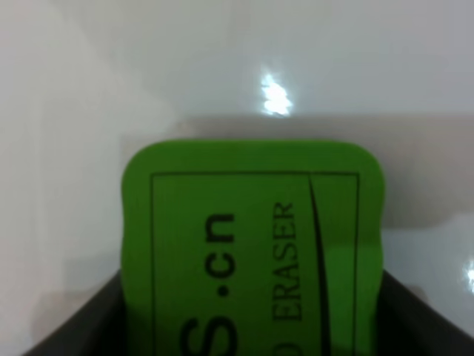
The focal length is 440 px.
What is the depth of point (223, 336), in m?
0.098
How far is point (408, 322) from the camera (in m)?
0.088
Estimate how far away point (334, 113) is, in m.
0.112
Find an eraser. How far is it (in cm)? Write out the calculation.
Location: (252, 245)
Opposite edges: (122, 247), (381, 249)
Apparent size = √((381 − 122)² + (249 − 247)²) = 259 px
True size ≈ 5.5 cm
Distance from the camera = focal length × true size ÷ apparent size = 440 × 5.5 ÷ 259 = 9.3 cm
